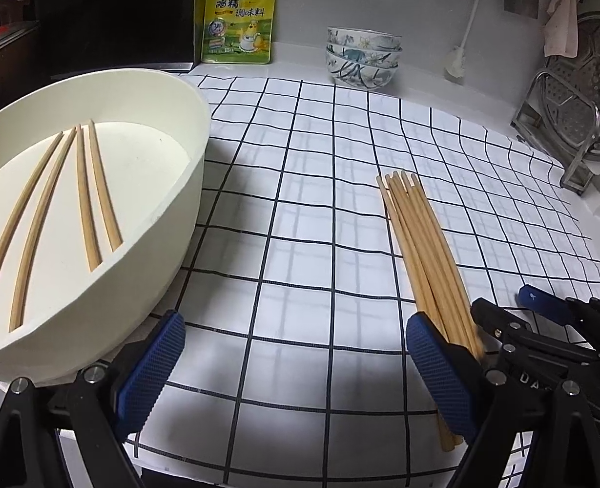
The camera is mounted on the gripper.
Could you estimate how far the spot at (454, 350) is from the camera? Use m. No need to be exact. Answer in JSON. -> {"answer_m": 0.08}
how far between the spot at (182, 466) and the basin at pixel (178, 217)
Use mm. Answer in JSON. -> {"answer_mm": 122}
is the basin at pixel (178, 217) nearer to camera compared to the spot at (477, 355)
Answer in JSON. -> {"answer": true}
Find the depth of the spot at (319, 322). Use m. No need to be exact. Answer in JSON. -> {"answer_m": 0.18}
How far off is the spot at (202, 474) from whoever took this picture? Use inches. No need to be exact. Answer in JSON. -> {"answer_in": 4}
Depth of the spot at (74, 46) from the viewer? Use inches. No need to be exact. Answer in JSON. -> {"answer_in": 14}
